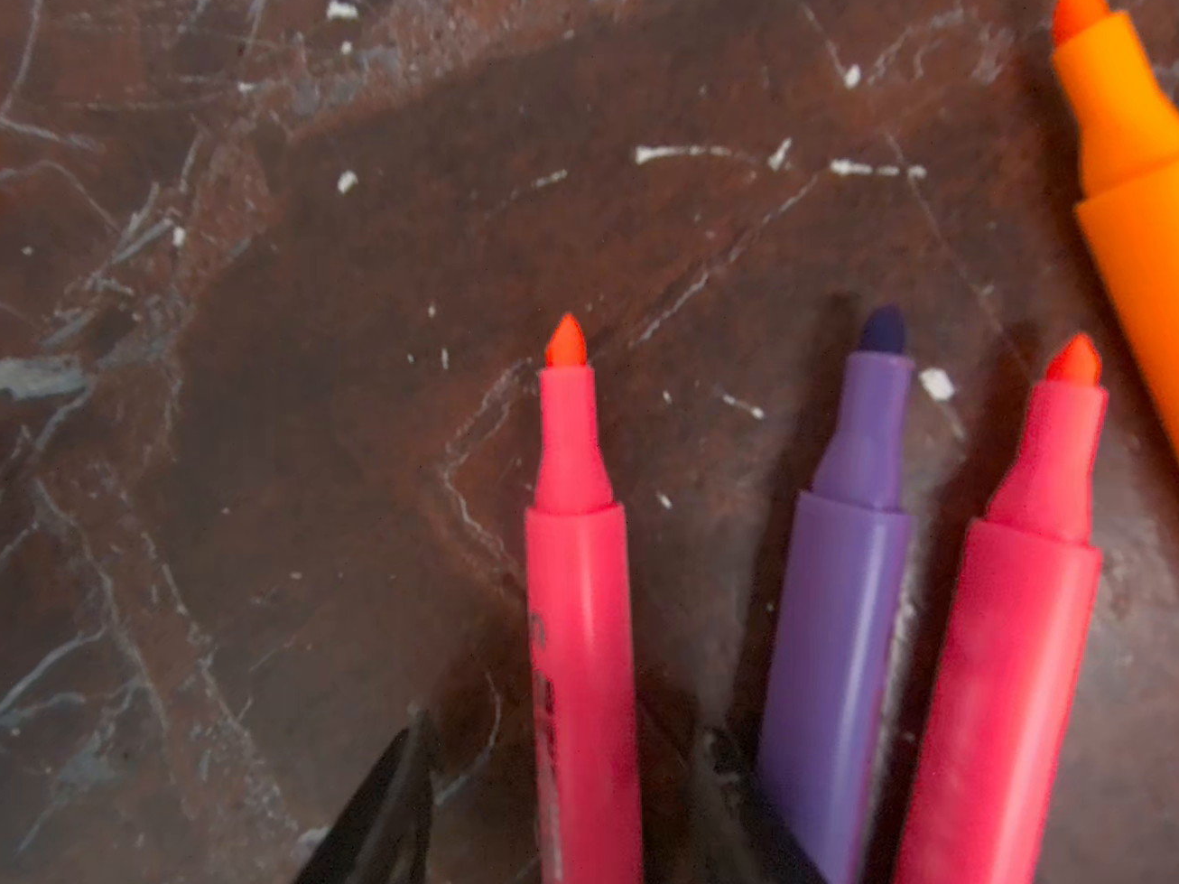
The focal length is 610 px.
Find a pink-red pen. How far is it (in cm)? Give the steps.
Pixel: (575, 517)
Opposite edges: (530, 642), (630, 637)
Span in the image = √((630 − 530)² + (642 − 637)²) = 100 px
Actual span ≈ 1.4 cm
Distance from the camera = focal length × actual span ÷ span in the image = 610 × 1.4 ÷ 100 = 8.5 cm
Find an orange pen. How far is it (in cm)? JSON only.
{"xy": [1147, 148], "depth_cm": 7.9}
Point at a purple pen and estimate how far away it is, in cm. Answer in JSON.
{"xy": [852, 525], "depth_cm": 8.3}
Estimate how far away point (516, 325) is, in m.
0.098
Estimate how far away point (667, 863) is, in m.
0.098
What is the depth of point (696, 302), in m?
0.095
